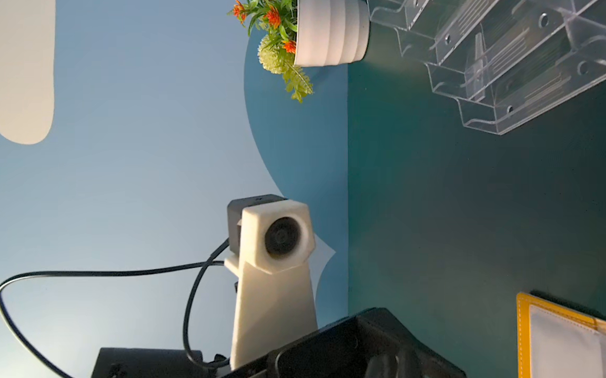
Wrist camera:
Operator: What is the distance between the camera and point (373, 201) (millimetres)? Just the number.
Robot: 554
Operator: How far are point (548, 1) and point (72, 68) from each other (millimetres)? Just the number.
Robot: 761
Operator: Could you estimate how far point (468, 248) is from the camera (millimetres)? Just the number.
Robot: 287
